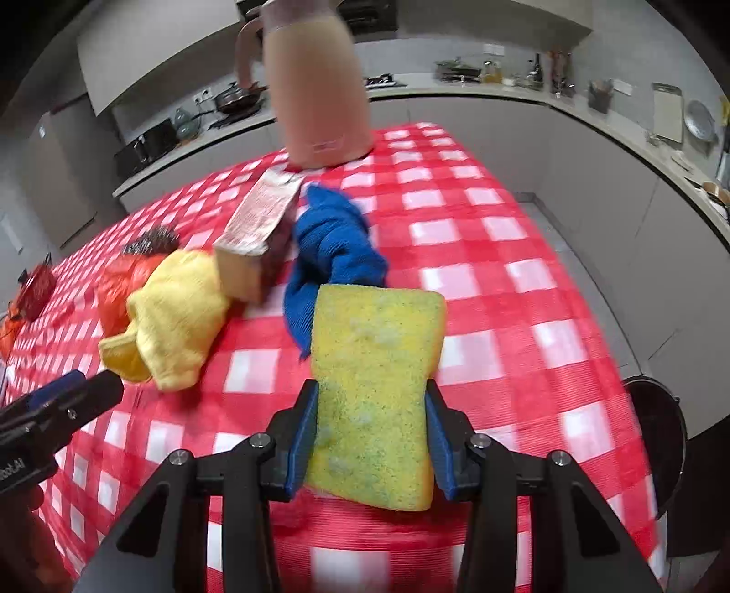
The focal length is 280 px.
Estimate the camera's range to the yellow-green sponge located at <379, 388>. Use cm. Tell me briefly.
Estimated at 10.6 centimeters.
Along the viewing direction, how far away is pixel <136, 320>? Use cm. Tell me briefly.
Roughly 13.0 centimeters from the viewpoint.
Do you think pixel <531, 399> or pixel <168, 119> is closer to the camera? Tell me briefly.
Looks like pixel <531, 399>.
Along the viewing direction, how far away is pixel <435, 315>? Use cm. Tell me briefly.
I'd estimate 11.7 centimeters.
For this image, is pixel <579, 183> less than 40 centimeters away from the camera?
No
